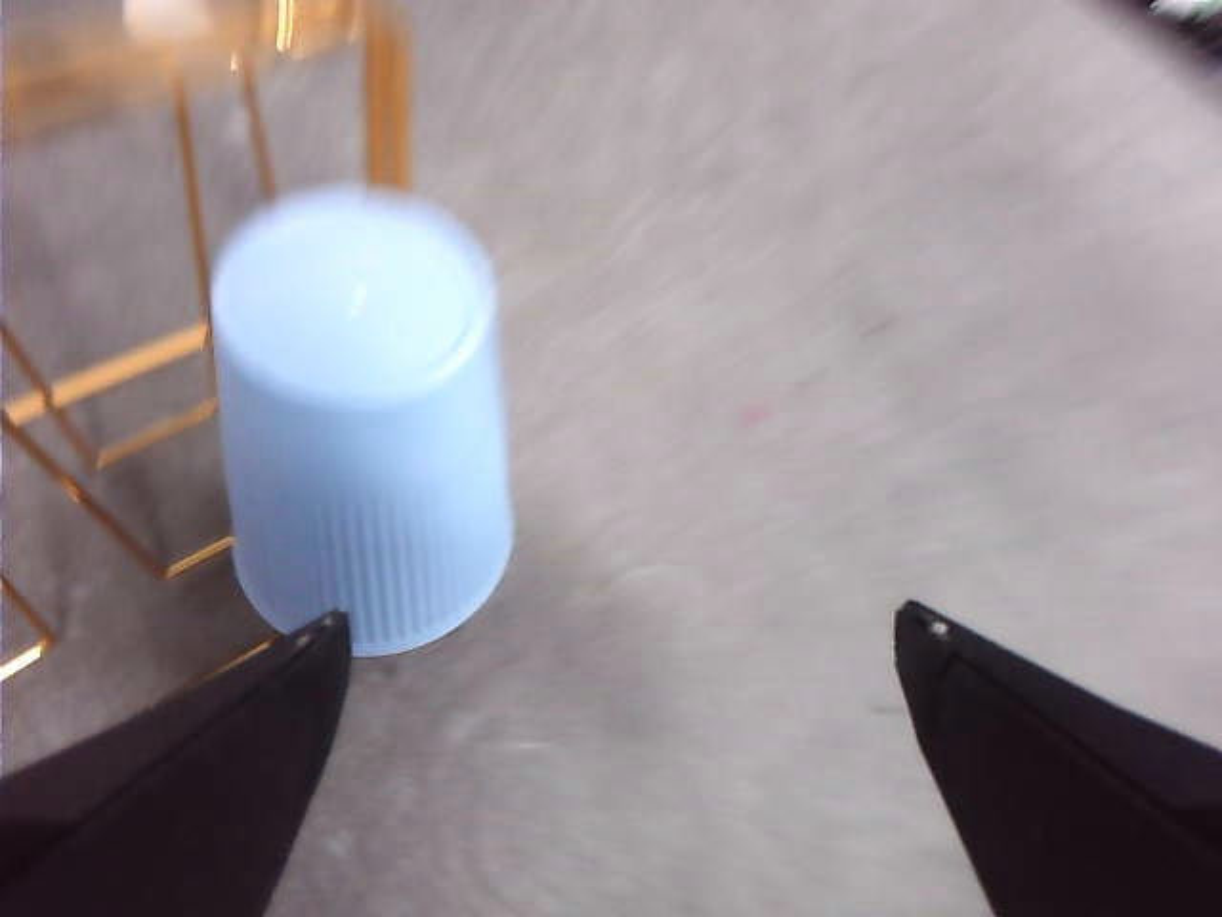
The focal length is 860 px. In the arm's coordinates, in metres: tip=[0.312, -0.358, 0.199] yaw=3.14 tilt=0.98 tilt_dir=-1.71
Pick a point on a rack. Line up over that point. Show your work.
Rack: pixel (153, 358)
Going straight down, the gripper lands at: (515, 858)
Gap right in the picture ≈ -0.150 m
Gap up in the picture ≈ 0.170 m
Picture right, in the arm's axes = (cos(yaw), sin(yaw)) = (cos(3.14), sin(3.14)) = (-1.000, 0.002)
Picture up, in the arm's axes = (-sin(yaw), cos(yaw)) = (-0.002, -1.000)
Move = gap right × picture right + gap up × picture up = -0.150 × (-1.000, 0.002) + 0.170 × (-0.002, -1.000) = (0.150, -0.170) m
Goal = tip + move = (0.312, -0.358) + (0.150, -0.170) = (0.462, -0.528) m
Distance to move = √(0.150² + (-0.170)²) = 0.227 m
Lined up to begin with (within 0.02 m)? 0.227 ≥ 0.02, so no
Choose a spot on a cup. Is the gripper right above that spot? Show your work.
Cup: pixel (365, 409)
Going straight down, the gripper lands at: (515, 858)
Gap right in the picture ≈ -0.048 m
Gap up in the picture ≈ 0.056 m
Picture right, in the arm's axes = (cos(yaw), sin(yaw)) = (cos(3.14), sin(3.14)) = (-1.000, 0.002)
Picture up, in the arm's axes = (-sin(yaw), cos(yaw)) = (-0.002, -1.000)
Move = gap right × picture right + gap up × picture up = -0.048 × (-1.000, 0.002) + 0.056 × (-0.002, -1.000) = (0.048, -0.056) m
Goal = tip + move = (0.312, -0.358) + (0.048, -0.056) = (0.360, -0.414) m
Distance to move = √(0.048² + (-0.056)²) = 0.074 m
Lined up (within 0.02 m)? 0.074 ≥ 0.02, so no
